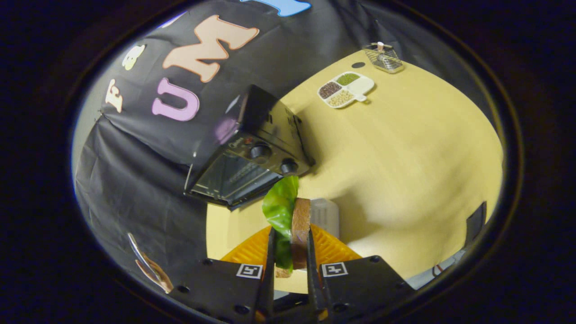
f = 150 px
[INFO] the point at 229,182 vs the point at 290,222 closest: point at 290,222
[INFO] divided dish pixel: 345,90
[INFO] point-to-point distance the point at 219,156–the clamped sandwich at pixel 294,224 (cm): 20.1
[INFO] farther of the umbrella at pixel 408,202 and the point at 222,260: No umbrella in this image
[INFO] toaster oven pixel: 252,153
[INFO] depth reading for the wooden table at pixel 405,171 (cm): 19.8
